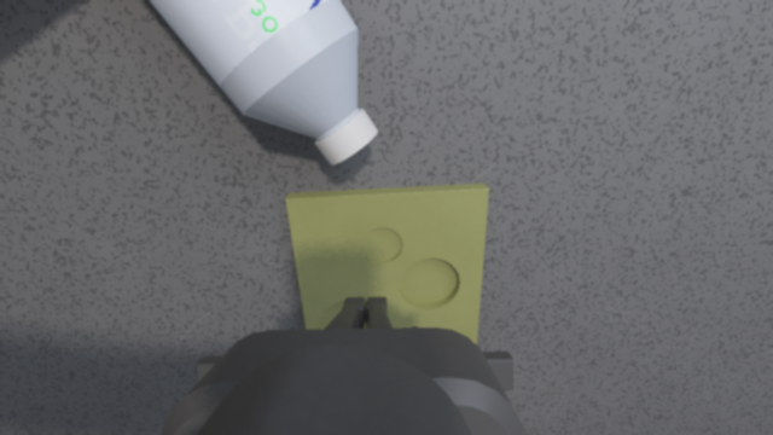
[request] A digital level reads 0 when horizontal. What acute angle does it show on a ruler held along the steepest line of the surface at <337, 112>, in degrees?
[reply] approx. 41 degrees
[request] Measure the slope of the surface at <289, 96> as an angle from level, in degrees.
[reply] approx. 37 degrees
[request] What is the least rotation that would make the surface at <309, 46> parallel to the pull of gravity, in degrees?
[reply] approx. 65 degrees
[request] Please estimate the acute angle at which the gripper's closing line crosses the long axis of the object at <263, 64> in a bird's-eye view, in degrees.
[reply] approx. 57 degrees
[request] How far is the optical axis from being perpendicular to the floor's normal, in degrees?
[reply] approx. 66 degrees
